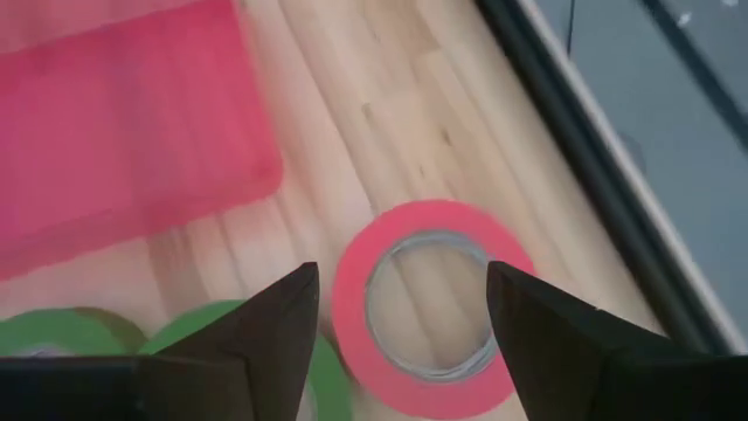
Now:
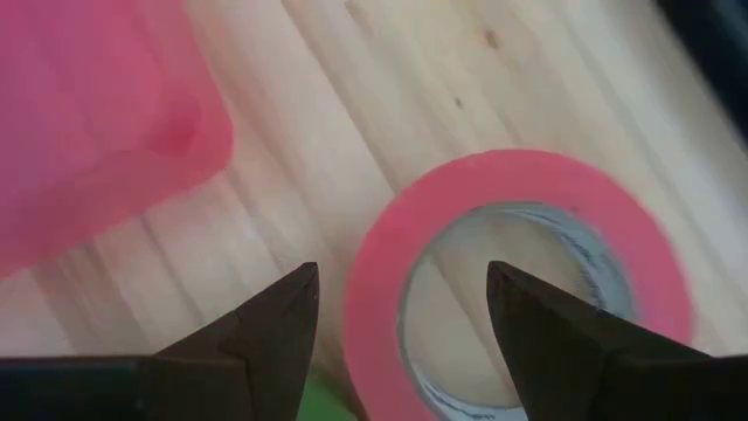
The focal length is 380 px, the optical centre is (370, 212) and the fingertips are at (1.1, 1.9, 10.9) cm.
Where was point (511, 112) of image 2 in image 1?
[452, 180]
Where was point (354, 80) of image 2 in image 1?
[361, 150]
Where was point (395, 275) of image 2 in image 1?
[366, 267]
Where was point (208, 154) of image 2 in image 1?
[266, 183]
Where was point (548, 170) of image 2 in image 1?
[466, 214]
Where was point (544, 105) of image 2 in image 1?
[473, 179]
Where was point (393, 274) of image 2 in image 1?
[365, 265]
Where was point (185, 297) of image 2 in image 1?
[237, 274]
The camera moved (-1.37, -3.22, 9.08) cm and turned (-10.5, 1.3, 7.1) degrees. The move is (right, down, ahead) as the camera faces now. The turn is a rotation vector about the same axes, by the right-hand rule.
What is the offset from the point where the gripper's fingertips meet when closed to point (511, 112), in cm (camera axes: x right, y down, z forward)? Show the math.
In image 1: (452, 180)
Lens distortion: small
With the camera's turn undone = (452, 180) rotated by (10.5, -1.3, -7.1) degrees = (437, 99)
Disparity in x = 437 − 511 = -74 px
Pixels from centre = 437 − 370 = 67 px
Depth = (focal length × move right − pixels from centre × move ahead) / disparity = (380 × (-1.37) − 67 × 9.08) / (-74) = (-520.6 − 608.36) / (-74) = -1128.96 / (-74) = 15.3 cm
Right of the camera = (x − centre x) × depth / focal length = (511 − 370) × 15.3 / 380 = 5.7 cm
Down from the camera = (y − centre y) × depth / focal length = (112 − 212) × 15.3 / 380 = -4.0 cm
Offset = (right, down, depth) − fingertips = (5.7, -4.0, 15.3) − (1.1, 1.9, 10.9) = (4.6, -5.9, 4.4) cm
Between the fingers? no
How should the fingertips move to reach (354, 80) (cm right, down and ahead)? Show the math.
In image 1: (361, 150)
Lens distortion: small
With the camera's turn undone = (361, 150) rotated by (10.5, -1.3, -7.1) degrees = (339, 78)
Disparity in x = 339 − 354 = -15 px
Pixels from centre = 339 − 370 = -31 px
Depth = (focal length × move right − pixels from centre × move ahead) / disparity = (380 × (-1.37) − (-31) × 9.08) / (-15) = (-520.6 − (-281.48)) / (-15) = -239.12 / (-15) = 15.9 cm
Right of the camera = (x − centre x) × depth / focal length = (354 − 370) × 15.9 / 380 = -0.7 cm
Down from the camera = (y − centre y) × depth / focal length = (80 − 212) × 15.9 / 380 = -5.5 cm
Offset = (right, down, depth) − fingertips = (-0.7, -5.5, 15.9) − (1.1, 1.9, 10.9) = (-1.8, -7.4, 5.0) cm
Between the fingers? no
